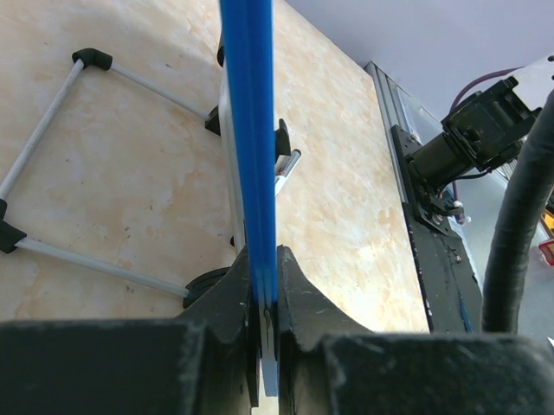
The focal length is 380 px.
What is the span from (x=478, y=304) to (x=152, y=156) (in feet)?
1.287

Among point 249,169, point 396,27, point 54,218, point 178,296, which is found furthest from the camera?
point 396,27

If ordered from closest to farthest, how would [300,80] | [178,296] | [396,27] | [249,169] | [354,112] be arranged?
[249,169] < [178,296] < [300,80] < [354,112] < [396,27]

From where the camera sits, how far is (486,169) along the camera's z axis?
46.9 cm

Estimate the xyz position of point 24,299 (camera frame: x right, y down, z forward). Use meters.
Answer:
(-0.106, 0.039, 0.152)

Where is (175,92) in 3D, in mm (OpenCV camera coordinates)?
(-81, -91, 293)

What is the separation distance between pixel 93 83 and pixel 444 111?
753 mm

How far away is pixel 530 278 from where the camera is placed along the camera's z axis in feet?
2.057

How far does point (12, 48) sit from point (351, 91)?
458 millimetres

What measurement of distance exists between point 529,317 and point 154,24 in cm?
59.6

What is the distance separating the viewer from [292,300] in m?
0.086

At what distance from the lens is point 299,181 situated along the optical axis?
34.1 cm

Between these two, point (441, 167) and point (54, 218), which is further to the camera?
point (441, 167)

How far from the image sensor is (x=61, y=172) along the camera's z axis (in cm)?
19.4

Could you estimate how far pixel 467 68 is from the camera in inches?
29.11

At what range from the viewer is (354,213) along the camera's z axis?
373 mm

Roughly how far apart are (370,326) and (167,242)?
17.2 cm

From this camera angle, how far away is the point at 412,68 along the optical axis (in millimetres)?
746

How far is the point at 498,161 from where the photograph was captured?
452 mm

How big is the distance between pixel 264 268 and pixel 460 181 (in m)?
0.697

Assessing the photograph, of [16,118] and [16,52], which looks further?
[16,52]

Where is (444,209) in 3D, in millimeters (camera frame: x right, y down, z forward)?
(226, 3, 510)

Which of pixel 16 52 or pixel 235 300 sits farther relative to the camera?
pixel 16 52
